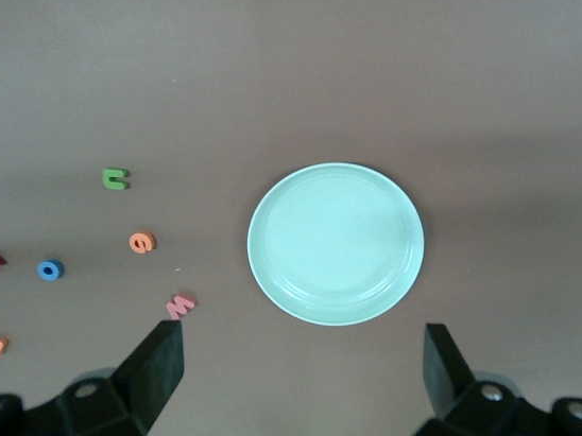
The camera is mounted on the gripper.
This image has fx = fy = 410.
What left-right shift would put the TCP in line with the green plate at pixel (336, 243), in inches?
right: 0.6 in
how far is the green plate at pixel (336, 243) in front of gripper along the direction its pointing
Report lengths in inches.
12.5 in
